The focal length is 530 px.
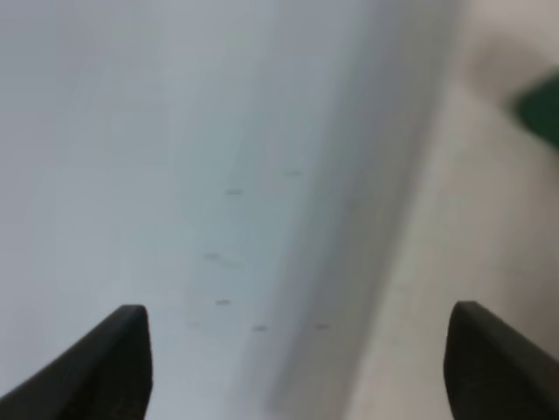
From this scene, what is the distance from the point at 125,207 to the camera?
0.298 m

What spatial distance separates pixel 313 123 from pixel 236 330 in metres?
0.125

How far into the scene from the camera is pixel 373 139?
280mm

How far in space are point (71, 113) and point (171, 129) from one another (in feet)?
0.181

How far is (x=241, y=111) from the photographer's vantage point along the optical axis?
0.284 metres

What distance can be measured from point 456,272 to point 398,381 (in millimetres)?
70

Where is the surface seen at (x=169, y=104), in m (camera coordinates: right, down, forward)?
(-0.058, -0.055, 0.285)

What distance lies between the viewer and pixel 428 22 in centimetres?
26.3

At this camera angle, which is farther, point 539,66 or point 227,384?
point 227,384

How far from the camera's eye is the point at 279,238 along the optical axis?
0.970ft

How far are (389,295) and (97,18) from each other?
215 millimetres

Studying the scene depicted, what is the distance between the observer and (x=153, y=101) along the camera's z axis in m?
0.286

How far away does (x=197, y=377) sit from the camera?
0.314 meters

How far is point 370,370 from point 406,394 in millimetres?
23

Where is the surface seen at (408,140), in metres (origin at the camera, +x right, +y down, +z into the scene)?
(0.067, -0.034, 0.276)

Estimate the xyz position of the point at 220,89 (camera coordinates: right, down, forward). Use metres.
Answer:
(-0.031, -0.062, 0.282)

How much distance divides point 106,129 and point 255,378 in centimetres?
16.4

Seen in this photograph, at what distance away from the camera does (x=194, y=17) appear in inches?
10.89

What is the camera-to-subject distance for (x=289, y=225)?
11.57 inches
